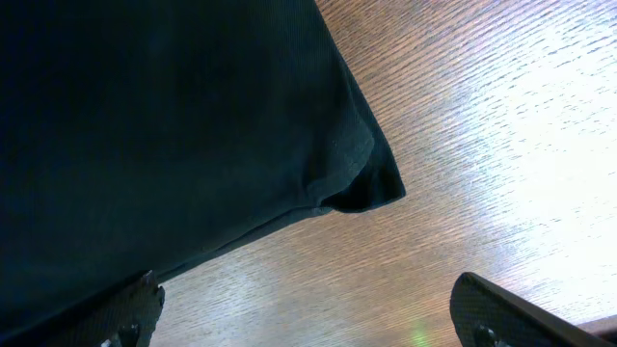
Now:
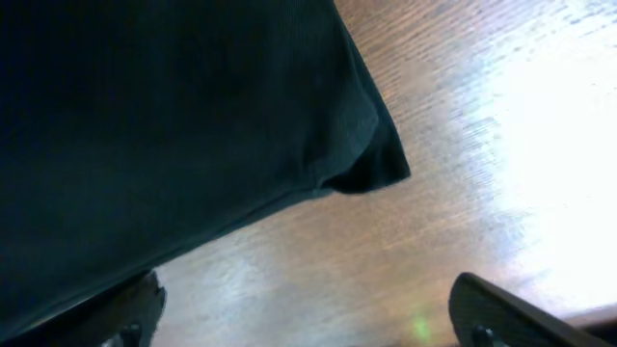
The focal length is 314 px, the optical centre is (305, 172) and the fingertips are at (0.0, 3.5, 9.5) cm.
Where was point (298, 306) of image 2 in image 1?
[299, 320]
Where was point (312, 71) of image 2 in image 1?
[312, 99]
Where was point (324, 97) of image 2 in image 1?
[323, 121]
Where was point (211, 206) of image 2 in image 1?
[215, 224]
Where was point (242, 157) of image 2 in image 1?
[245, 177]
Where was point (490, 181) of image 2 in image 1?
[481, 197]
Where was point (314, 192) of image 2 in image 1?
[314, 210]
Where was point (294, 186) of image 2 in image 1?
[294, 205]
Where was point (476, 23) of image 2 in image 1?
[463, 54]
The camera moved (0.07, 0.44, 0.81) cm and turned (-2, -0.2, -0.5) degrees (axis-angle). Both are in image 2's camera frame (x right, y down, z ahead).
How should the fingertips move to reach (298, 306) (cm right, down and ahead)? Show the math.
Match in image 1: (299, 320)
Lens distortion: small
Corrected for the turn = (299, 320) rotated by (2, 0.2, 0.5) degrees = (299, 307)
Disparity in x = 299 - 298 = 1 px, too small to triangulate
Estimated depth ≈ 22.8 cm
Right of the camera = (x - centre x) · depth / focal length = (298 - 305) · 22.8 / 314 = -0.5 cm
Down from the camera = (y - centre y) · depth / focal length = (306 - 172) · 22.8 / 314 = 9.7 cm
From the fingertips = (right, down, depth) - fingertips = (-0.5, 9.7, 22.8) - (0.0, 3.5, 9.5) = (-0.5, 6.2, 13.3) cm
Between the fingers? no
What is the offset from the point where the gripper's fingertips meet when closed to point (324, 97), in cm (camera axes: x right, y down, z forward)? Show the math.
Match in image 1: (323, 121)
Lens distortion: small
Corrected for the turn = (323, 121) rotated by (2, 0.2, 0.5) degrees = (325, 110)
Disparity in y = 110 - 97 = 13 px
Pixels from centre = 110 - 172 = -62 px
Depth = (focal length · move down - pixels from centre · move ahead) / disparity = (314 · 0.44 - (-62) · 0.81) / 13 = (138.16 - (-50.22)) / 13 = 188.38 / 13 = 14.5 cm
Right of the camera = (x - centre x) · depth / focal length = (324 - 305) · 14.5 / 314 = 0.9 cm
Down from the camera = (y - centre y) · depth / focal length = (97 - 172) · 14.5 / 314 = -3.5 cm
From the fingertips = (right, down, depth) - fingertips = (0.9, -3.5, 14.5) - (0.0, 3.5, 9.5) = (0.9, -7.0, 5.0) cm
Between the fingers? no
